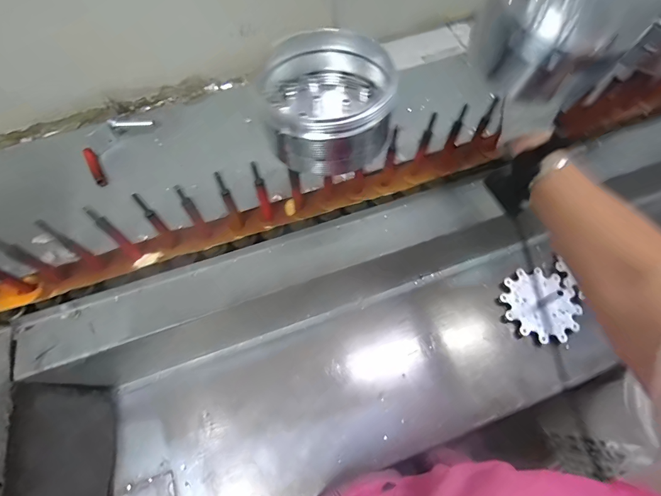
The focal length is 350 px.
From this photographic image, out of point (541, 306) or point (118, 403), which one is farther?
point (541, 306)

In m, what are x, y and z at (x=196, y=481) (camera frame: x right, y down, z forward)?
(-0.224, 0.391, 0.586)

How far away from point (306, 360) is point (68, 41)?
0.800 meters

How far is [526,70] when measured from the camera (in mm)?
389

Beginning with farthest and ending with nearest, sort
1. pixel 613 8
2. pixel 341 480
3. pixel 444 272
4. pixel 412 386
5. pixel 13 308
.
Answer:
pixel 444 272, pixel 412 386, pixel 341 480, pixel 13 308, pixel 613 8

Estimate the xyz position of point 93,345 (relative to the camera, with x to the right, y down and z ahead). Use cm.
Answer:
(-33.9, 14.0, 50.2)

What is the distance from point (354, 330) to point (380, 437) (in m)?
0.189

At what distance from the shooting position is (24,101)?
68.8cm

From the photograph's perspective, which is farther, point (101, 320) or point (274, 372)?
point (274, 372)

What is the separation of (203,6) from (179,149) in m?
0.363

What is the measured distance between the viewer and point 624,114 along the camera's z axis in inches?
28.92

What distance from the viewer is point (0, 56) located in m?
0.659

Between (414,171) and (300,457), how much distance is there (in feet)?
1.772

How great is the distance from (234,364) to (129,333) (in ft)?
0.710

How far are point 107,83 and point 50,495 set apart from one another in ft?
2.500

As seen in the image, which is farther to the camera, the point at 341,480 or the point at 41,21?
the point at 41,21

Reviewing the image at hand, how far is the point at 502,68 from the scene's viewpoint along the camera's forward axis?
414mm

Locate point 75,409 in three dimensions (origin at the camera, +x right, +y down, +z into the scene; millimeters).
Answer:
(-401, 253, 550)

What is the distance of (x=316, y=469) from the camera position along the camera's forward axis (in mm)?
604

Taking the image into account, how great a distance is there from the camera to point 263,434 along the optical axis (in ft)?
2.065

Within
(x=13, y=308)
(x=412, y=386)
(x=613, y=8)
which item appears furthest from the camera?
(x=412, y=386)

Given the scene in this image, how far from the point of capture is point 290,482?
595mm

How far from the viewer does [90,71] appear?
2.446 ft
